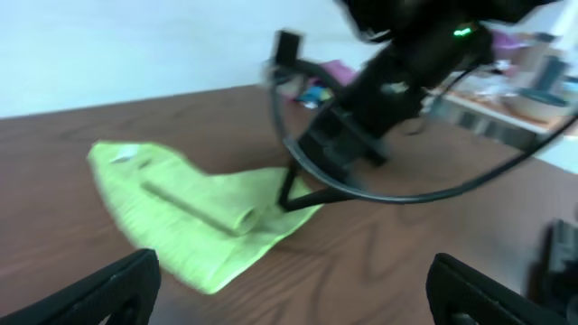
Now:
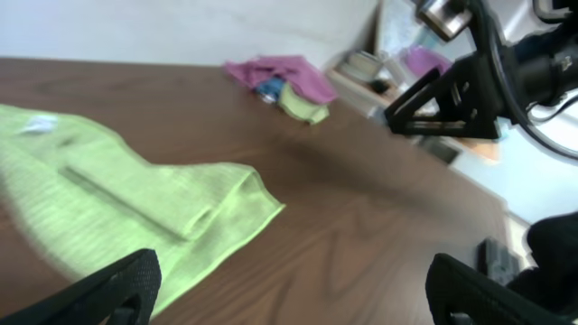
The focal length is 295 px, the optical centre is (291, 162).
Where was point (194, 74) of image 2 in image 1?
[242, 93]
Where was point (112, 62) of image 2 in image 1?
[175, 95]
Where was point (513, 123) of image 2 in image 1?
moved
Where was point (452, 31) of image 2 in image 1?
moved
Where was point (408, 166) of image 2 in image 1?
[463, 153]
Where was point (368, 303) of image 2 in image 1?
[409, 285]
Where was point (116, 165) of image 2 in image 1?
[180, 178]
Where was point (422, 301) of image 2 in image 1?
hidden
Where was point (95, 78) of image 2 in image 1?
[163, 111]
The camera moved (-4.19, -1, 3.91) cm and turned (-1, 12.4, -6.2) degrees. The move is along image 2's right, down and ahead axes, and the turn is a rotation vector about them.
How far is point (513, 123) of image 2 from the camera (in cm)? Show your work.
Same point in image 1: it moved, so can't triangulate
Depth ≈ 22.5 cm
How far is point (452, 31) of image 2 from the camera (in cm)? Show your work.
Same point in image 1: it moved, so can't triangulate
Depth ≈ 25.1 cm
